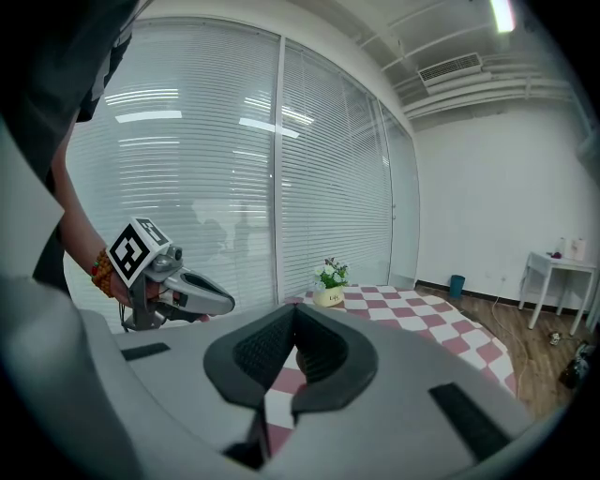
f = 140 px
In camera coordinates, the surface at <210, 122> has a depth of 0.405 metres.
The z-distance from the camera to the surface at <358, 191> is 0.860 metres.
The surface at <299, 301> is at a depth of 0.578 metres.
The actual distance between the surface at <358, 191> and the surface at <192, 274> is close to 0.937 metres.
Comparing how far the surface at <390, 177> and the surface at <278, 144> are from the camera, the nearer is the surface at <278, 144>.
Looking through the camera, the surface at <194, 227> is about 0.433 metres away.
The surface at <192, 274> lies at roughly 0.195 metres from the camera.
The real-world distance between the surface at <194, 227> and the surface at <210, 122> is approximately 0.414 metres.
